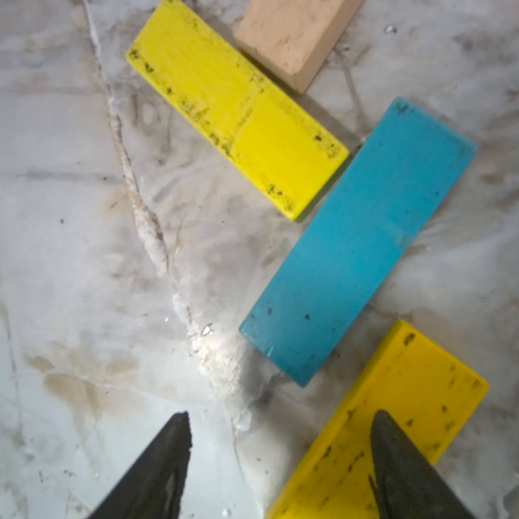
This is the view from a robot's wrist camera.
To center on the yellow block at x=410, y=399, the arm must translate right.
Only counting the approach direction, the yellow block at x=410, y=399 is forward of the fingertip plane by 6 mm.
